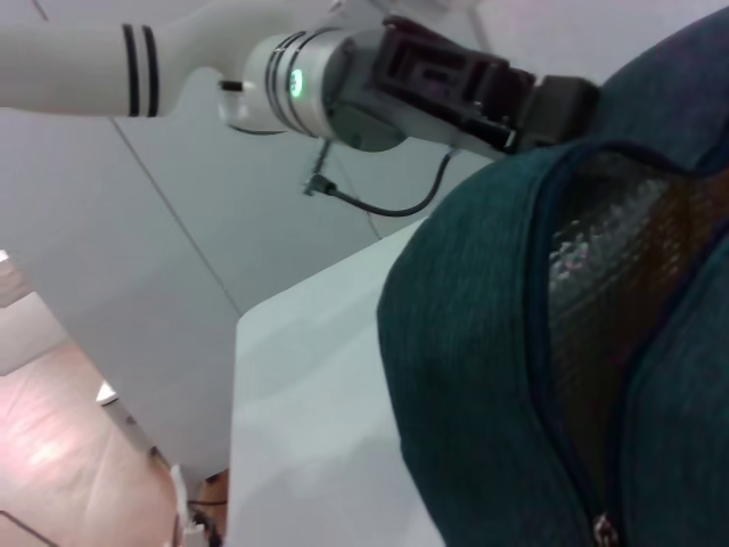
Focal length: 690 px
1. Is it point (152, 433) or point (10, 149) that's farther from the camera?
point (152, 433)
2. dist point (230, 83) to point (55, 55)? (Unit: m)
0.10
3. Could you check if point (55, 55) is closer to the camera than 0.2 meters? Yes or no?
No
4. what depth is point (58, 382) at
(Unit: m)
2.93
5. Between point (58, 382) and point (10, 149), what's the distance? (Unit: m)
1.81
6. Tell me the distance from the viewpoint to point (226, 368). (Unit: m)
1.68
